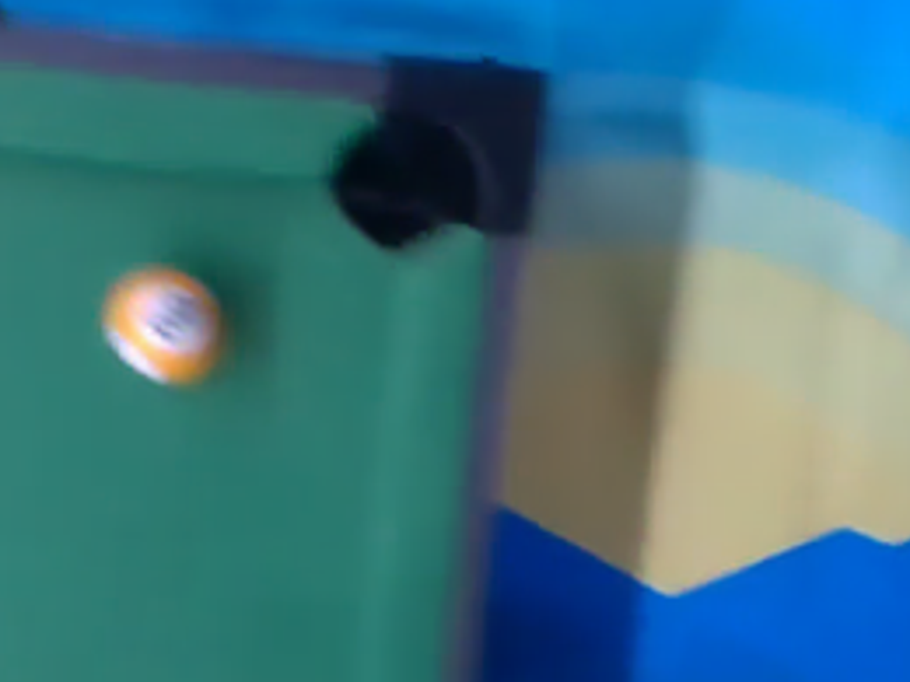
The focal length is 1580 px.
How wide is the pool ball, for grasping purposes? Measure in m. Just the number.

0.026

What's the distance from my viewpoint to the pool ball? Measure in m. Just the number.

0.361

